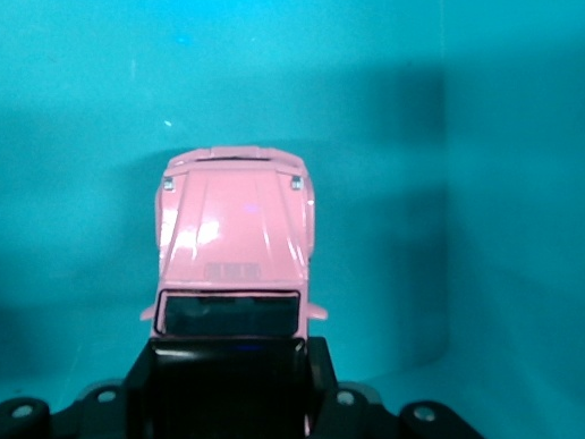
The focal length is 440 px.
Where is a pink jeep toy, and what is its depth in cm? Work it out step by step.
Pixel: (235, 207)
Edges: (233, 335), (234, 147)
Span in the image = sqrt((234 - 233)^2 + (335 - 147)^2) = 188 px
Real span: about 6.6 cm
Distance from the camera = focal length * real span / span in the image = 440 * 6.6 / 188 = 15.4 cm
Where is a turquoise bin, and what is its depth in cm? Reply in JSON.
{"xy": [171, 33], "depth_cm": 16.5}
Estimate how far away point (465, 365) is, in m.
0.229
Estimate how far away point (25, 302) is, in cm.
19.2
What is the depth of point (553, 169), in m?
0.156
